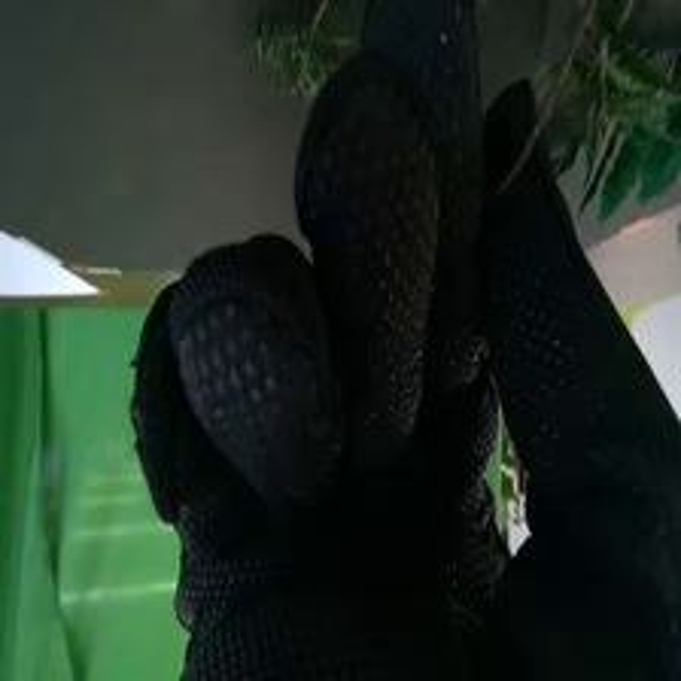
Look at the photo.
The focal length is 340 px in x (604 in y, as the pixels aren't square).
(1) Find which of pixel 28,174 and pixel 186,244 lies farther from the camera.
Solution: pixel 186,244
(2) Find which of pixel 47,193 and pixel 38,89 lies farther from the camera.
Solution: pixel 47,193
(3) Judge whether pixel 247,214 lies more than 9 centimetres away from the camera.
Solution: yep
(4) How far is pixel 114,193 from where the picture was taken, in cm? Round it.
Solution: 19 centimetres
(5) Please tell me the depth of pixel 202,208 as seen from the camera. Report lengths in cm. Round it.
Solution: 21 centimetres
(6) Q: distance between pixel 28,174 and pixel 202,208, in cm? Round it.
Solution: 8 centimetres
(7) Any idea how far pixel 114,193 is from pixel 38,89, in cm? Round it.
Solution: 6 centimetres
